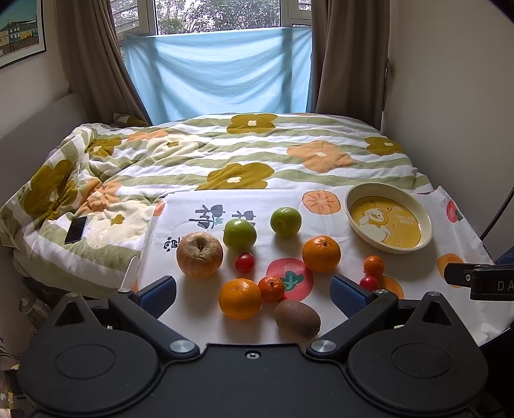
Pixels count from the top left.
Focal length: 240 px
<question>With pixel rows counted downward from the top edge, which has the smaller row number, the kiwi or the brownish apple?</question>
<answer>the brownish apple</answer>
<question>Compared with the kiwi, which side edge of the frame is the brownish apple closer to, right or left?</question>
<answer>left</answer>
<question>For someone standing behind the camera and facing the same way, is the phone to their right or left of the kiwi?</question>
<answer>left</answer>
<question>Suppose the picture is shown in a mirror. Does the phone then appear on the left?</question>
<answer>no</answer>
